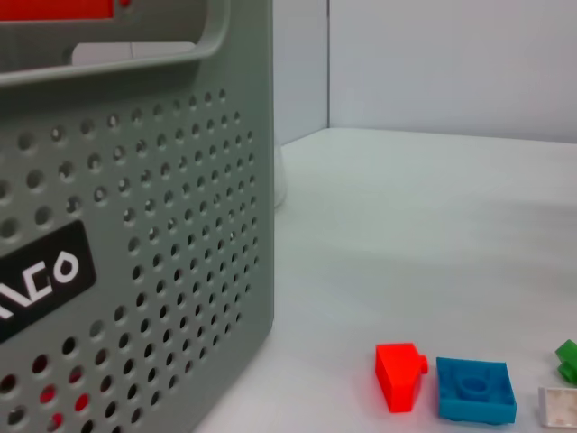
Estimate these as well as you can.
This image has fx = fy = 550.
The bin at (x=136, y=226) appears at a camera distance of 18 centimeters.
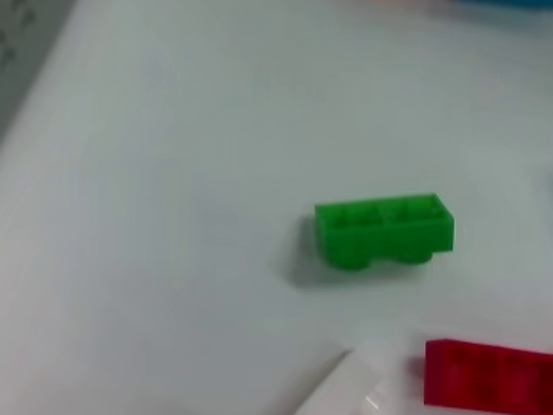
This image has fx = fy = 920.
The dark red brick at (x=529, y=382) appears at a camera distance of 23 centimeters.
